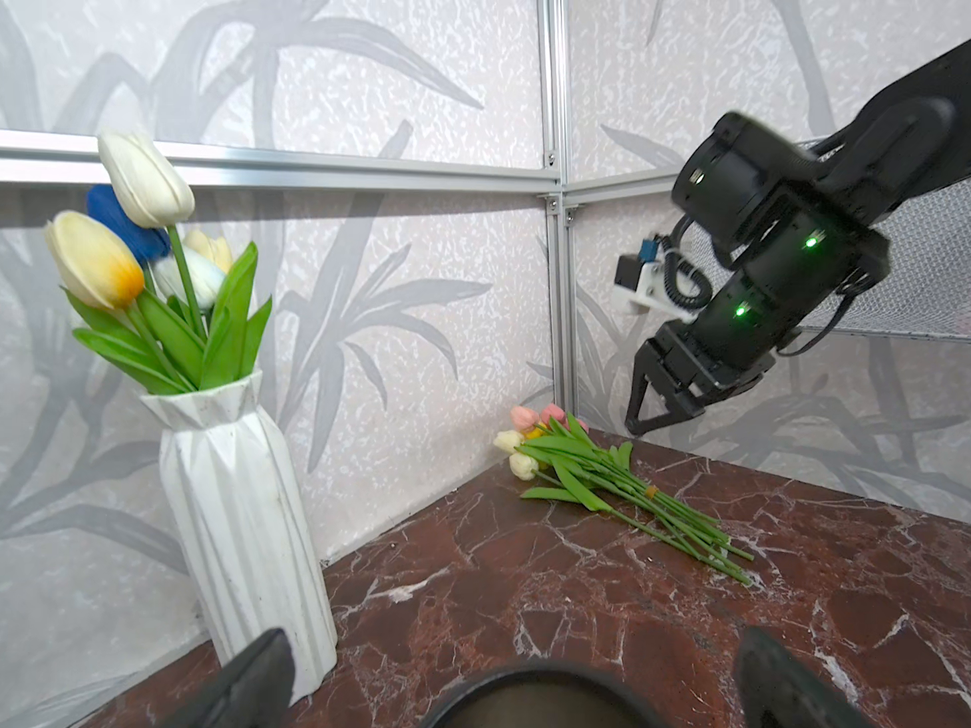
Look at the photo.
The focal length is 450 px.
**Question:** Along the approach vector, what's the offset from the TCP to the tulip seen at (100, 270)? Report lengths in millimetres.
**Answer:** 175 millimetres.

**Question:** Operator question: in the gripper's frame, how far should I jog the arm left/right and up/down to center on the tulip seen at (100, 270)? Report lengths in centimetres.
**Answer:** Left 21.1 centimetres, up 3.9 centimetres.

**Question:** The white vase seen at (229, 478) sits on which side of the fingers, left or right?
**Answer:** Left.

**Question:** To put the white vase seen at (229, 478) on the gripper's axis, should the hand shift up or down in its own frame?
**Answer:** Down.

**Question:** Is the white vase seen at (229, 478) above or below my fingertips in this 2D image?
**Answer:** Above.

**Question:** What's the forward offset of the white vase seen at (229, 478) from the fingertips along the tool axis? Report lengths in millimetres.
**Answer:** 179 millimetres.

